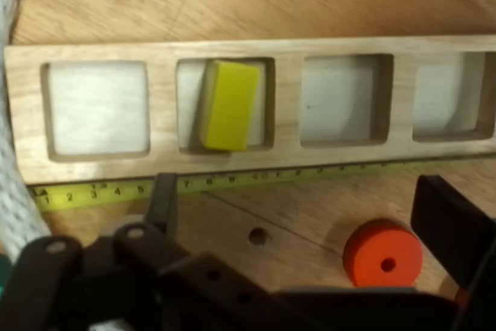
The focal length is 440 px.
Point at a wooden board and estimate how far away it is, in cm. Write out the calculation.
Position in the image: (119, 114)
Edge pixels: (267, 40), (270, 167)
Span in the image = √((270 − 267)² + (167 − 40)²) = 127 px
Real span ≈ 5.2 cm
Depth = focal length × real span ÷ span in the image = 440 × 5.2 ÷ 127 = 18.0 cm
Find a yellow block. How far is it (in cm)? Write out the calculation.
Position in the image: (232, 78)
Edge pixels: (222, 149), (233, 62)
Span in the image = √((233 − 222)² + (149 − 62)²) = 88 px
Real span ≈ 3.4 cm
Depth = focal length × real span ÷ span in the image = 440 × 3.4 ÷ 88 = 17.0 cm
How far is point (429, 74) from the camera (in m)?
0.188
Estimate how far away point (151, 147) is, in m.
0.177
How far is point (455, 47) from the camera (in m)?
0.184
